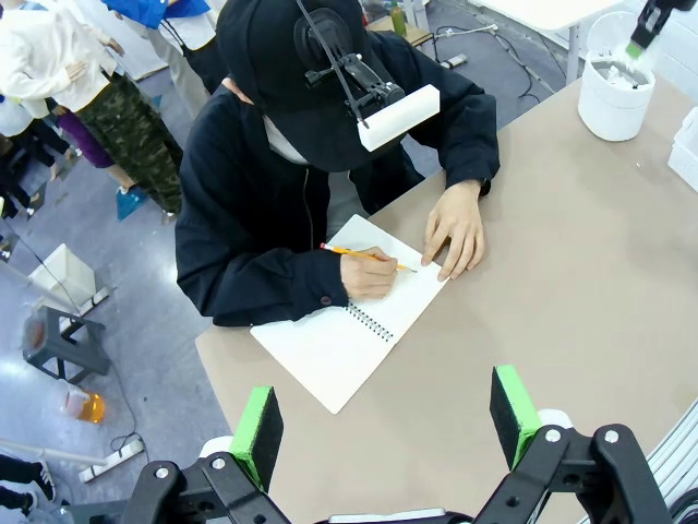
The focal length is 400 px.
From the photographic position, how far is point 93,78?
1254 mm

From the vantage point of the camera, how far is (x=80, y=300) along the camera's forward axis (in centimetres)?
193.0

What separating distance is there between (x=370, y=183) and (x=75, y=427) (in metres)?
2.066

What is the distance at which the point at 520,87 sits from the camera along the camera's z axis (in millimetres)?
1897

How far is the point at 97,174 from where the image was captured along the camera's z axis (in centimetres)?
264.5

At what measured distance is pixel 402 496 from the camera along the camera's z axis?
1.553 feet

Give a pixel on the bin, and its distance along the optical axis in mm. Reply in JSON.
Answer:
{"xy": [614, 99], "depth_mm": 530}

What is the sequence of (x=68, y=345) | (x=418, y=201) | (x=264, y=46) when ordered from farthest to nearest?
1. (x=68, y=345)
2. (x=418, y=201)
3. (x=264, y=46)

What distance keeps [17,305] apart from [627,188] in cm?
356.2

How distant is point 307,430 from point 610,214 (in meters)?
0.605

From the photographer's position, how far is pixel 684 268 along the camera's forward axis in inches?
19.05

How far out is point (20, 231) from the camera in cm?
274.7

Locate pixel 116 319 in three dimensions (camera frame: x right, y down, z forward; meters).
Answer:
(-1.276, 0.288, 1.911)

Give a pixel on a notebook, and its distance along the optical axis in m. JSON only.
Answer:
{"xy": [349, 328], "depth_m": 0.604}

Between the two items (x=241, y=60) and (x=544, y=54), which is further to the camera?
(x=544, y=54)

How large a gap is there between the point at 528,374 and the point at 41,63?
5.969ft

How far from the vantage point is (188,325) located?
1.769 meters

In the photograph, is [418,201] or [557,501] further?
[418,201]

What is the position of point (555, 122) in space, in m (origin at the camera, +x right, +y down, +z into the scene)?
(0.412, -0.285, 0.671)
